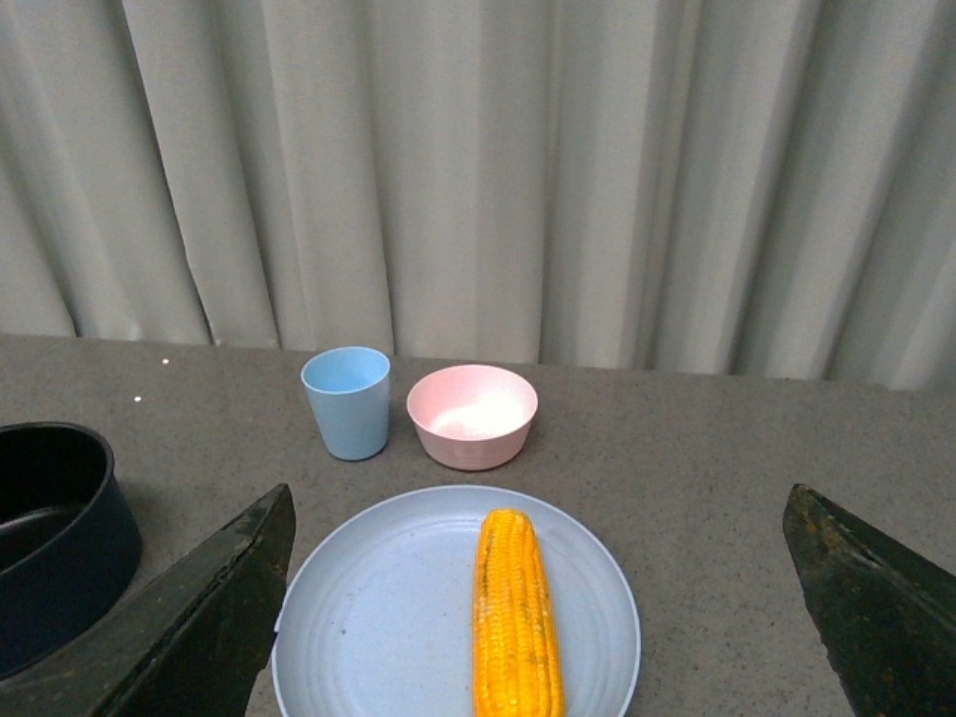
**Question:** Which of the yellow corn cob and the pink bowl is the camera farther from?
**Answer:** the pink bowl

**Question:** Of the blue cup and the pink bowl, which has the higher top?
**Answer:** the blue cup

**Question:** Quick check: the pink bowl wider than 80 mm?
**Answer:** yes

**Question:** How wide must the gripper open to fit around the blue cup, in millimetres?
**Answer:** around 66 mm

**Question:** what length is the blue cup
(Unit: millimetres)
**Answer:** around 103 mm

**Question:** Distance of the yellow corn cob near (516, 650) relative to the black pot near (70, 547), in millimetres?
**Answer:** around 279 mm

